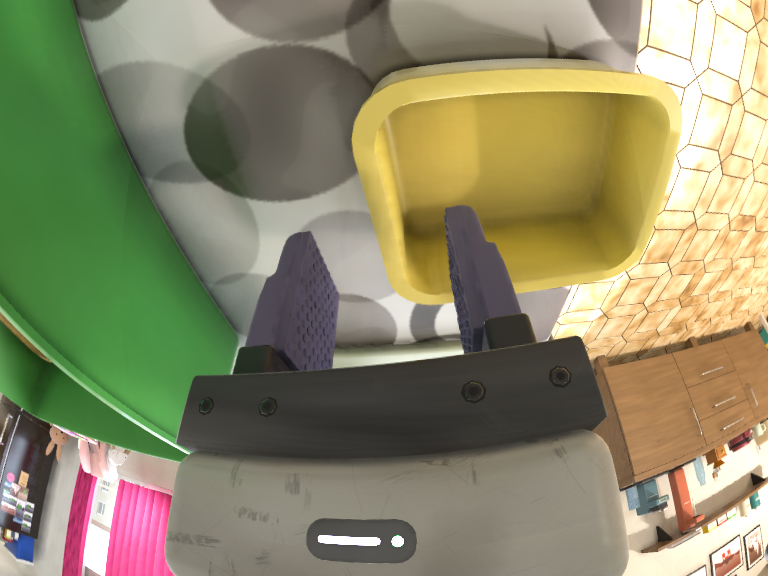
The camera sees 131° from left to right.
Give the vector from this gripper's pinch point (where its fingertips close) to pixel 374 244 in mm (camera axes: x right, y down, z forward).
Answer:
(-7, -17, 93)

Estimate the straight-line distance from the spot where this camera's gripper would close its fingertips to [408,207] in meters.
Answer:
0.076

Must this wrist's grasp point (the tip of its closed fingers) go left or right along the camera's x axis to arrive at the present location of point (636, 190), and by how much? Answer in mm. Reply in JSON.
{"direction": "right", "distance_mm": 134}

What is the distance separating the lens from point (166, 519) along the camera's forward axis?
171.5 centimetres

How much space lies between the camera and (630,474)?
1.347m

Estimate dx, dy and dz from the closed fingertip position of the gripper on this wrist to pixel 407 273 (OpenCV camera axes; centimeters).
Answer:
(1.2, 0.5, 4.5)

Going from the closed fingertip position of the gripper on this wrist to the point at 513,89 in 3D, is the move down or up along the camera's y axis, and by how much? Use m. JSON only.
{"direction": "up", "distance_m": 0.058}

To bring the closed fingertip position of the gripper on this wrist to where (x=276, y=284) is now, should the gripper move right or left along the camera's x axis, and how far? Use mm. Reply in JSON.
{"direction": "left", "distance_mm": 35}

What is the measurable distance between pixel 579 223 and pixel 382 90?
0.528ft

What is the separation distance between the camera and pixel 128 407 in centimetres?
14.8

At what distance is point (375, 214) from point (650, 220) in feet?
0.477

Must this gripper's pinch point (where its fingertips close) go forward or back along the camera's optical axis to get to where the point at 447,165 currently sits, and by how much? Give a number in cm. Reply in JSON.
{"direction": "forward", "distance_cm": 4.5}

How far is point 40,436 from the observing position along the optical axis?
1.842 meters

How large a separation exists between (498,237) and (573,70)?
0.119 metres

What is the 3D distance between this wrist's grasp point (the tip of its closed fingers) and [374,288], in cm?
12.7

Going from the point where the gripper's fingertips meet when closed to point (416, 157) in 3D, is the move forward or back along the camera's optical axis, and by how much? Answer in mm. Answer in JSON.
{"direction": "forward", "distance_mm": 42}

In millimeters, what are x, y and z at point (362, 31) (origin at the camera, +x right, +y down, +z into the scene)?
(-10, -120, 125)

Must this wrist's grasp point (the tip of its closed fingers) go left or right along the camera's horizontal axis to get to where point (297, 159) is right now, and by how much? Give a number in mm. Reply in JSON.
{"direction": "left", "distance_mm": 50}

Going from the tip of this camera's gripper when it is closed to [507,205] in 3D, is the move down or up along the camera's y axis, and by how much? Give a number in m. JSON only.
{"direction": "up", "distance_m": 0.039}

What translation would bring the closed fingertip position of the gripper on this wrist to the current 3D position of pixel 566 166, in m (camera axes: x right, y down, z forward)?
(0.109, -0.060, 0.040)
